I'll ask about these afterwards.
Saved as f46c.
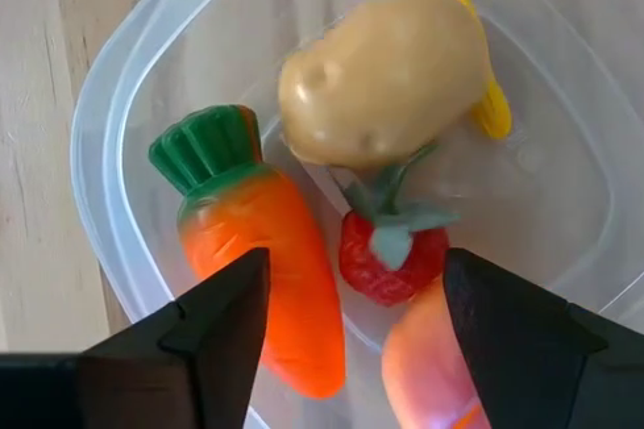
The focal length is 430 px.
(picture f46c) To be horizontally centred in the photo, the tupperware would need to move left.
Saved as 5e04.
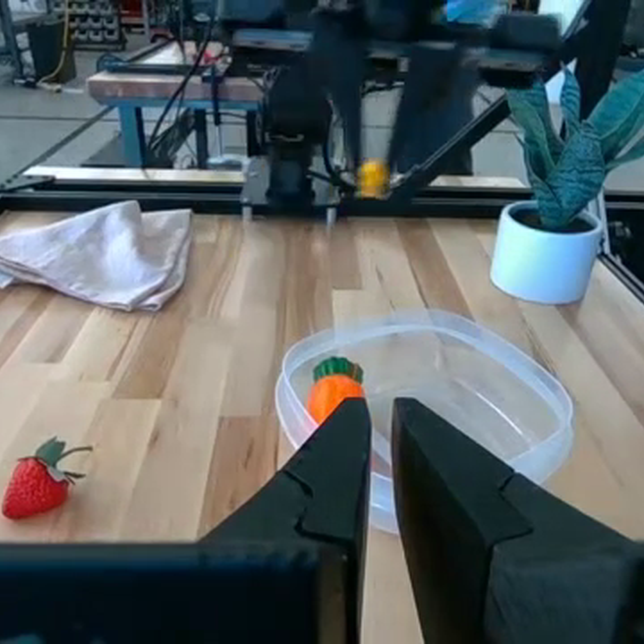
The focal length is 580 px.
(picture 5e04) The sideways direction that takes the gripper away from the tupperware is left.
